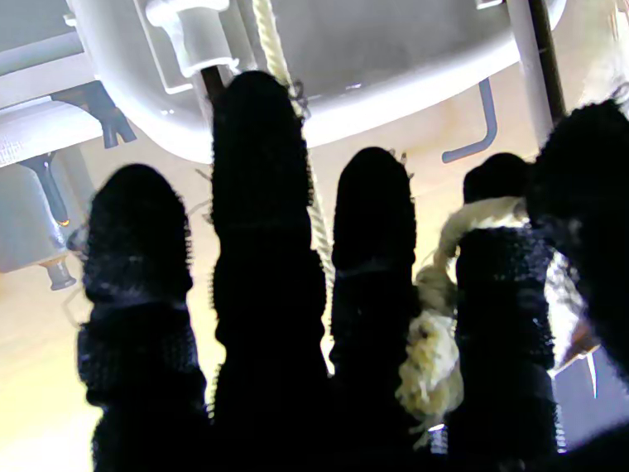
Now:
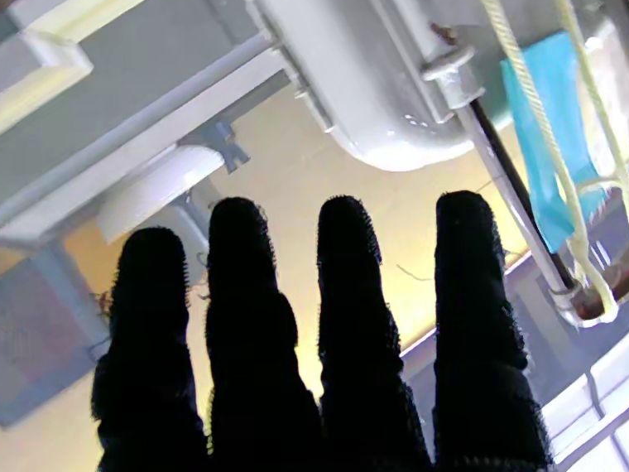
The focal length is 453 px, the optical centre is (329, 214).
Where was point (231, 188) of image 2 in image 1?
[103, 165]
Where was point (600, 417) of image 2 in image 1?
out of view
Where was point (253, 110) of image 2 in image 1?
hidden
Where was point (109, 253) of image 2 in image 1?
out of view
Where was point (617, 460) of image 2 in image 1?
out of view
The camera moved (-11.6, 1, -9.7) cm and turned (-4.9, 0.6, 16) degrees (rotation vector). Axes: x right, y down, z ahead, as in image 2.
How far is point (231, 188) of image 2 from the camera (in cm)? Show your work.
Match in image 1: (103, 165)
Lens distortion: small
With the camera's turn undone = (103, 165) rotated by (4.9, -0.6, -16) degrees = (85, 192)
Disparity in x = 85 - 231 = -146 px
Pixels from centre = 85 - 329 = -244 px
Depth = (focal length · move right - pixels from centre · move ahead) / disparity = (453 · (-11.6) - (-244) · (-9.7)) / (-146) = (-5254.8 - 2366.8) / (-146) = -7621.6 / (-146) = 52.2 cm
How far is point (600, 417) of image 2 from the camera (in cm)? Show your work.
Match in image 1: out of view, so can't triangulate
Depth by eye ≈ 68.4 cm
